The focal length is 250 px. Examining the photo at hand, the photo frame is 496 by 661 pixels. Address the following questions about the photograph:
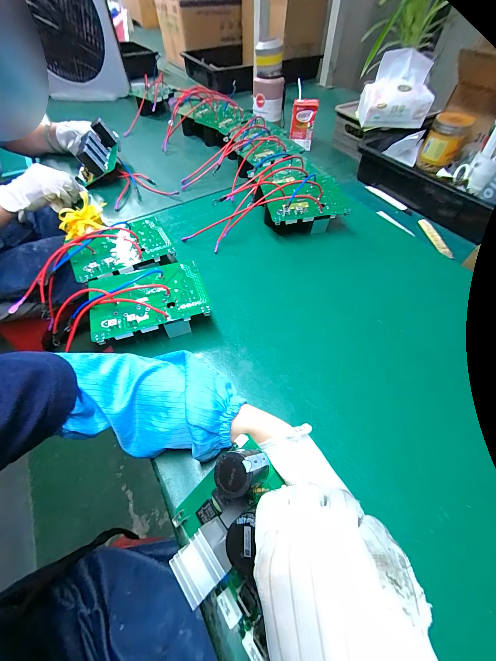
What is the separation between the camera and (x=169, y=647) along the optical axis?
0.274 meters

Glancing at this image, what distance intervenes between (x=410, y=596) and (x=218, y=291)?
0.402m

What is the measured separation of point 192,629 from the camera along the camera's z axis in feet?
0.922

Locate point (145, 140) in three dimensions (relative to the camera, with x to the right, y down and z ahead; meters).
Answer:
(-0.348, -0.646, 0.862)

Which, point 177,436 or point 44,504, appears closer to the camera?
point 177,436

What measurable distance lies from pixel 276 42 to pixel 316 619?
3.487 ft

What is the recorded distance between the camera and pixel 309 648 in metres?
0.108

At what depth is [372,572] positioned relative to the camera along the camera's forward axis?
120 mm

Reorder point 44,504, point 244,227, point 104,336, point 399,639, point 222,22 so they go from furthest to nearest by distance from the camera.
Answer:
point 222,22
point 44,504
point 244,227
point 104,336
point 399,639

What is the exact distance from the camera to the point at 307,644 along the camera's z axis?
10.9 centimetres

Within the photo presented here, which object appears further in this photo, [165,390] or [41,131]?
[41,131]

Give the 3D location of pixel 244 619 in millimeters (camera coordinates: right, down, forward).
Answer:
(-3, 243, 213)

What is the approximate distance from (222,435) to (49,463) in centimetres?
103.8

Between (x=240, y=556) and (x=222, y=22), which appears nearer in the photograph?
(x=240, y=556)

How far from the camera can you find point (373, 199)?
0.641 metres

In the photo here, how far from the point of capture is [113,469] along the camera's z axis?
3.011 feet

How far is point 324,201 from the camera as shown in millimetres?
517

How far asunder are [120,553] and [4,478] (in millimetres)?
888

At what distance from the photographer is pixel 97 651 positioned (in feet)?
0.897

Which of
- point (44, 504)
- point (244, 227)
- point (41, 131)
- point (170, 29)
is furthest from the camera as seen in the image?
point (170, 29)

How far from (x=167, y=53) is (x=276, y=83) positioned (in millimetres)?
1738

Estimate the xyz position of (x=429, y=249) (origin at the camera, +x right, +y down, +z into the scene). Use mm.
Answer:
(364, -163, 509)
